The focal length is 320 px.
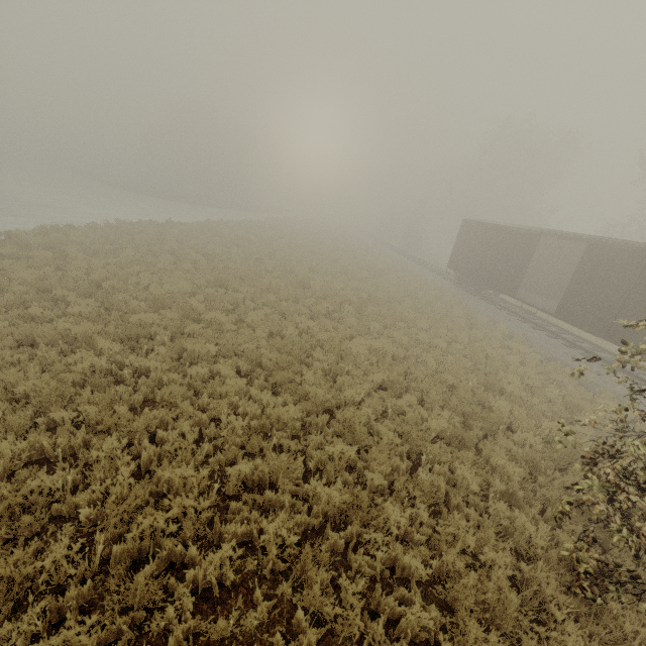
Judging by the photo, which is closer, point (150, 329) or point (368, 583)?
point (368, 583)

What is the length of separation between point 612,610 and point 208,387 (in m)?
7.98

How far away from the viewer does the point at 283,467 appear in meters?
5.66

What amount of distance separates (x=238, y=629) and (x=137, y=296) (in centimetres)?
1106

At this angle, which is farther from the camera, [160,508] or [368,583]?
[160,508]

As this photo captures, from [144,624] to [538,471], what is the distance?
7818 millimetres

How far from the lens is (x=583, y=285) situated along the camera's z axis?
14.1 metres

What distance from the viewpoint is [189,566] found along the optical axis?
4215 millimetres

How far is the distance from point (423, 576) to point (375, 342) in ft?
24.0

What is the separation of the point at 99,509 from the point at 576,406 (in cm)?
1244

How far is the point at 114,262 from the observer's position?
14.8 meters

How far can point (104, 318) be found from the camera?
30.6 ft

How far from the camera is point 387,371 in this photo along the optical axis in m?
9.41

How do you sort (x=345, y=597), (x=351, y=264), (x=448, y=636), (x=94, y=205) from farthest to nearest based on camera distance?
(x=94, y=205), (x=351, y=264), (x=345, y=597), (x=448, y=636)

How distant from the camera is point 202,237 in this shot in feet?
77.9

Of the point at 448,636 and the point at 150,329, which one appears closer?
the point at 448,636

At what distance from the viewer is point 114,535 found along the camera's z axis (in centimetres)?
432

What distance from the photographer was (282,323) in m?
11.3

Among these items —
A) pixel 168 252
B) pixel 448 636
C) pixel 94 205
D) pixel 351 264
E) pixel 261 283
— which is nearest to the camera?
pixel 448 636

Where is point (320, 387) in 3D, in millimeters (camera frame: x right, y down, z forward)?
(-65, 1654, 8336)

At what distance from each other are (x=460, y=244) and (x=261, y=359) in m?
20.1
